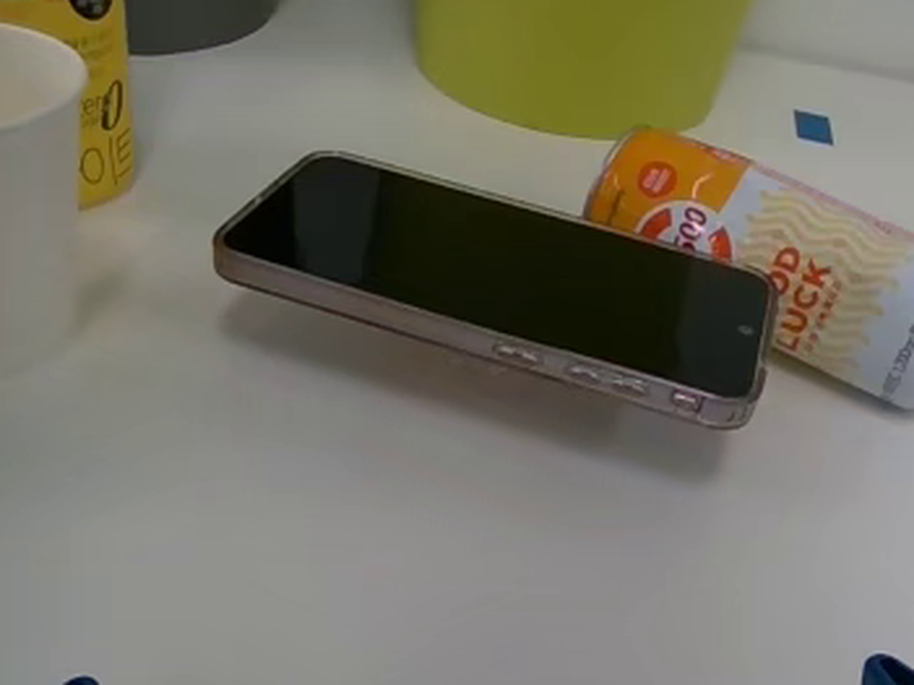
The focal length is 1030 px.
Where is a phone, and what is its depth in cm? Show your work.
Position in the image: (693, 337)
Edges: (245, 208), (763, 357)
Apparent span = sqrt((763 - 245)^2 + (357 - 208)^2) = 539 px
Real span: about 16.1 cm
Depth = focal length * real span / apparent span = 1030 * 16.1 / 539 = 30.8 cm
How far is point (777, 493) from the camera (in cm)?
30.3
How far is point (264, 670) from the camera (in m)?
0.232
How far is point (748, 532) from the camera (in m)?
0.289
